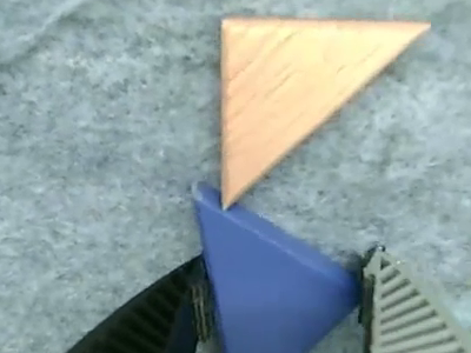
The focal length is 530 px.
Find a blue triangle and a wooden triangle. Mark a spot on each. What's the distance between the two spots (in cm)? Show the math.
Blue triangle: pixel (283, 294), depth ≈ 11.4 cm
Wooden triangle: pixel (291, 71), depth ≈ 9.0 cm
Difference across the image ≈ 4.2 cm
Depth difference = 11.4 − 9.0 = 2.4 cm
Total distance = √(difference across the image² + depth difference²) = √(4.2² + 2.4²) = 4.8 cm
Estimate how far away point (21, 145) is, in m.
0.105
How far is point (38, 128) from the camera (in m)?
0.103
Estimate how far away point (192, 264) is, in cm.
11.7
